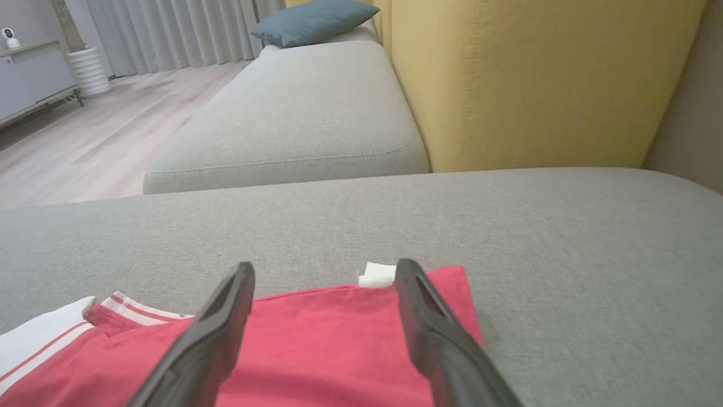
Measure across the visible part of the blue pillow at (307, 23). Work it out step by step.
Actual size ≈ 52.3 cm
Edge pixels: (260, 38), (369, 4)
Apparent size = sqrt((369 - 260)^2 + (38 - 4)^2) = 114 px
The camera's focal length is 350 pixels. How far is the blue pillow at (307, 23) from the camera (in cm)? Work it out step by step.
Distance from the camera = focal length * actual size / apparent size = 350 * 52.3 / 114 = 160.6 cm
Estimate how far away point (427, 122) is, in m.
0.67
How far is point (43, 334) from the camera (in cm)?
25.6
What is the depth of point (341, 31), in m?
1.56
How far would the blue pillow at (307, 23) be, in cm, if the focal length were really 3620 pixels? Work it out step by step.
Distance from the camera = focal length * actual size / apparent size = 3620 * 52.3 / 114 = 1660.8 cm
